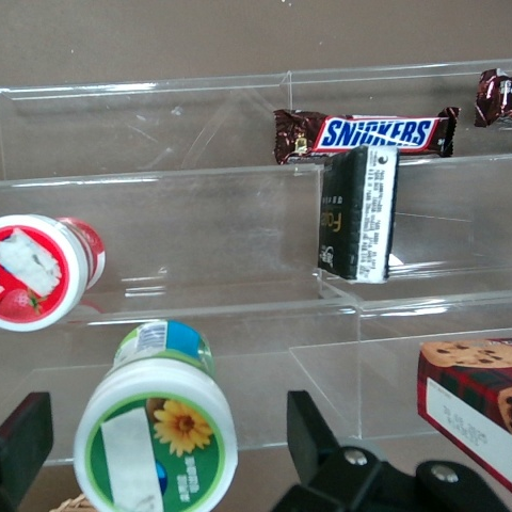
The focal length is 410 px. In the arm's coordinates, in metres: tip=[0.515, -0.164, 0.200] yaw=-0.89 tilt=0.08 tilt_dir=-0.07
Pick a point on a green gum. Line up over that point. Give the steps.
Green gum: pixel (157, 435)
Going straight down, the gripper lands at: (171, 397)
Error right in the picture ≈ -0.004 m
Error up in the picture ≈ -0.002 m
Picture right, in the arm's axes = (cos(yaw), sin(yaw)) = (cos(-0.89), sin(-0.89)) = (0.629, -0.777)
Picture up, in the arm's axes = (-sin(yaw), cos(yaw)) = (0.777, 0.629)
Move = error right * picture right + error up * picture up = -0.004 * (0.629, -0.777) + (-0.002) * (0.777, 0.629) = (-0.004, 0.002) m
Goal = tip + move = (0.515, -0.164) + (-0.004, 0.002) = (0.511, -0.162) m
Length of the move = sqrt((-0.004)^2 + 0.002^2) = 0.004 m
Lined up before moving (within 0.02 m)? 0.004 < 0.02, so yes
